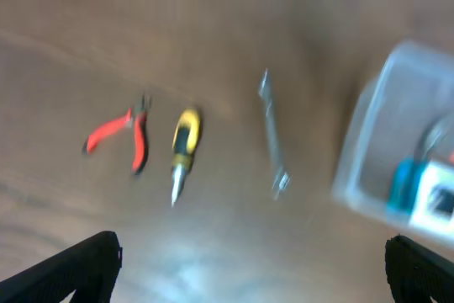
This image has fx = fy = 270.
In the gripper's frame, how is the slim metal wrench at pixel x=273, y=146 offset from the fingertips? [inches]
Right: 1.1 inches, down: 3.5 inches, forward: 10.8 inches.
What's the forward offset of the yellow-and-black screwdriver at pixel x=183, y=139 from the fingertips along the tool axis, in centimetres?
25.2 centimetres.
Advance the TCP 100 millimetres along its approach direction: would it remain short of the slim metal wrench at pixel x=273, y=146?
Yes.
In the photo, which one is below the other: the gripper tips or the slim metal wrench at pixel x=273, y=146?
The gripper tips.
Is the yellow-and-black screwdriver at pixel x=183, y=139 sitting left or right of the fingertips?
Left.
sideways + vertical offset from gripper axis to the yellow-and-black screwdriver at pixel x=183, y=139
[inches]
Left: 3.6 inches, down: 2.7 inches.
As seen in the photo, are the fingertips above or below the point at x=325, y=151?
Below.
